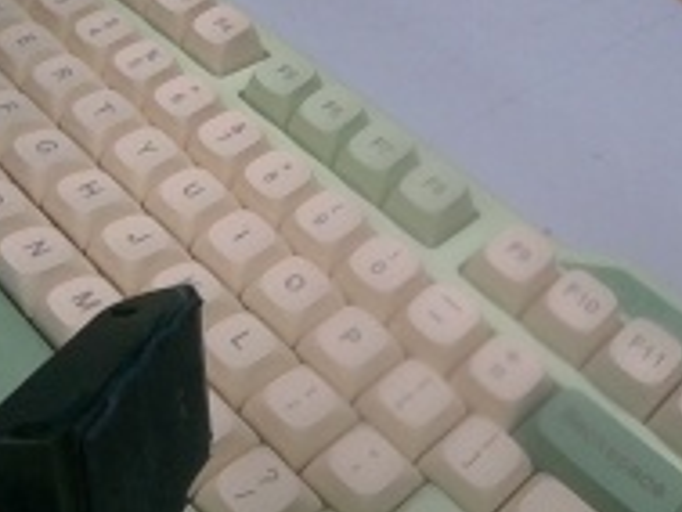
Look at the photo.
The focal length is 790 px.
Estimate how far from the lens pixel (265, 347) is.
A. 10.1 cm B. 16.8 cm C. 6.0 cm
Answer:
B. 16.8 cm
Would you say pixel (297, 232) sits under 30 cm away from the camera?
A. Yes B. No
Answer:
A. Yes
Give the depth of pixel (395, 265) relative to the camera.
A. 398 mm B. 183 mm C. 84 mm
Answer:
B. 183 mm
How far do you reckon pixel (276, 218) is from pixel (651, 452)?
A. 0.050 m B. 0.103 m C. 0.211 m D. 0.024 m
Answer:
B. 0.103 m
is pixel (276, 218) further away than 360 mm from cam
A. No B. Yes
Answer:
A. No
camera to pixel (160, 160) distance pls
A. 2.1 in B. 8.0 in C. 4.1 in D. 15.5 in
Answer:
B. 8.0 in
